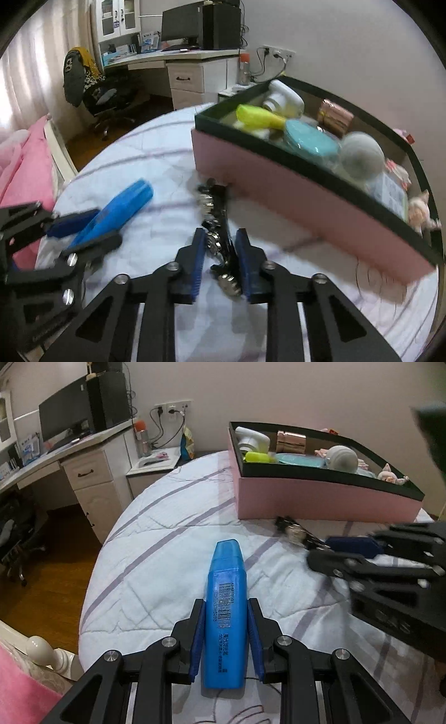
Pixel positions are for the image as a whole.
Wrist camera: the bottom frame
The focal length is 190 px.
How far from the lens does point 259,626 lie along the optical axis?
0.088m

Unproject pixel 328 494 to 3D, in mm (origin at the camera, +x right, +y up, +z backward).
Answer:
(105, 50, -170)

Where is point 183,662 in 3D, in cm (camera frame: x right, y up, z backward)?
(-1.7, -4.9, -6.9)

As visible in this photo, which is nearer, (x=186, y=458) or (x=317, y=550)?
(x=317, y=550)

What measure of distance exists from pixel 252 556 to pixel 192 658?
0.096m

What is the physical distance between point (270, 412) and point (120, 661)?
4.637 feet

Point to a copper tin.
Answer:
[291,441]

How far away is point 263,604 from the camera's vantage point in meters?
0.122

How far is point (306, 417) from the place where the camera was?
1062mm

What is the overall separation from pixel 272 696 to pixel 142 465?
1.202m

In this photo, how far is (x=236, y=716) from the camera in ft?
0.231

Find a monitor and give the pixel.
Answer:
(65, 420)

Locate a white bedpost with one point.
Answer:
[39,647]

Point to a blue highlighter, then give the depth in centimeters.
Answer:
(225,615), 10.2 centimeters

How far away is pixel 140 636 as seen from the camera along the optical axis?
0.104 m

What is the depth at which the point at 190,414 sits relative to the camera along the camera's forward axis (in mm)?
1071

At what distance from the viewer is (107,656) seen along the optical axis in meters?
0.060

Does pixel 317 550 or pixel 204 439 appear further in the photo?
pixel 204 439

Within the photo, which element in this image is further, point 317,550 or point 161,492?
point 161,492

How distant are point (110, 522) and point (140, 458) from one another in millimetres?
472

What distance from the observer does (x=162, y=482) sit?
0.819 ft
